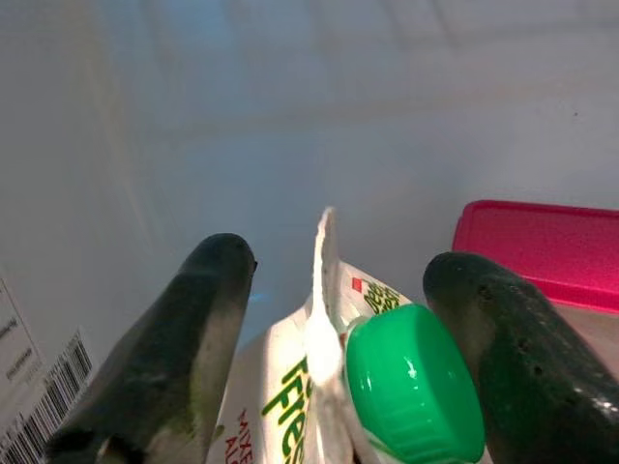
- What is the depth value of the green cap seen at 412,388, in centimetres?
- 6.9 centimetres
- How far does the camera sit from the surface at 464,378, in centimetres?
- 7.4 centimetres
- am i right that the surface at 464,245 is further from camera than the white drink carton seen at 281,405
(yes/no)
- Yes
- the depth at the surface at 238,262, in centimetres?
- 8.8 centimetres
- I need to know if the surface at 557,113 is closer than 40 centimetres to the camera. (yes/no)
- Yes
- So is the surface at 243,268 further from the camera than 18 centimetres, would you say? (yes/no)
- No
